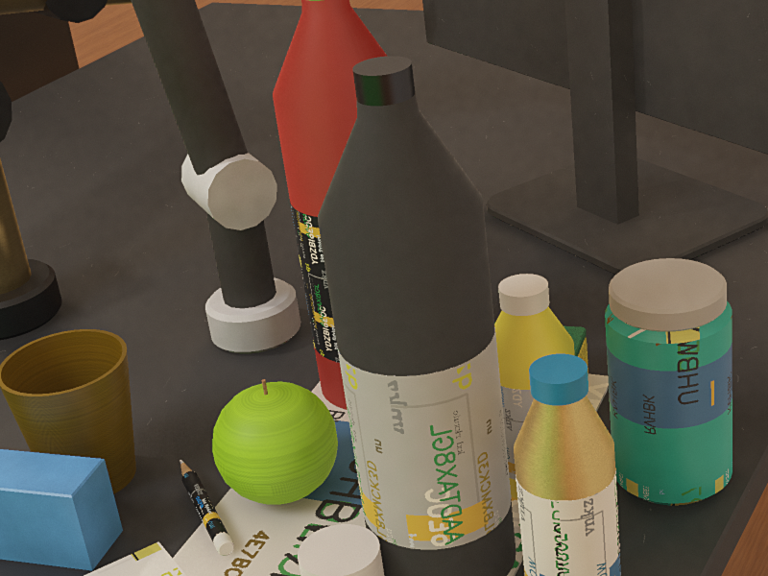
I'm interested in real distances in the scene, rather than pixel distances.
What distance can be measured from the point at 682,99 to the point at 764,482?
1.160 ft

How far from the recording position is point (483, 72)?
1.623 meters

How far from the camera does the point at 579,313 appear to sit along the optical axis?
3.506 feet

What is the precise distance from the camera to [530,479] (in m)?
0.704

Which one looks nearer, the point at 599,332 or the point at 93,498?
the point at 93,498

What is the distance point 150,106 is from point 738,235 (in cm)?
80.5

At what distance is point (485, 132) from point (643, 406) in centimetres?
68.3

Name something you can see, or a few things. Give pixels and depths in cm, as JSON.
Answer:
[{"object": "cup", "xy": [79, 410], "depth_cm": 87.4}, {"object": "monitor", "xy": [612, 81], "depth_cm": 112.1}]

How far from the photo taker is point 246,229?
1.041m

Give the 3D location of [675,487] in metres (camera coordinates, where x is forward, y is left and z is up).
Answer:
(0.824, -0.179, -0.122)

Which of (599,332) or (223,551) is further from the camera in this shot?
(599,332)

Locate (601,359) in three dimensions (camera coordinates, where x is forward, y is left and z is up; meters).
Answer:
(1.003, -0.162, -0.053)

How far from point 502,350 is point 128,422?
271 mm

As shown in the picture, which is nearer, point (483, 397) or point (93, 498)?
point (483, 397)

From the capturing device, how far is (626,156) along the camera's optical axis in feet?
3.804

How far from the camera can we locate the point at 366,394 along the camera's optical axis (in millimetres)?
726

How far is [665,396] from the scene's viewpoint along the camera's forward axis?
0.795m

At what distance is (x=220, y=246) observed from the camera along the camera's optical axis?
1048 millimetres
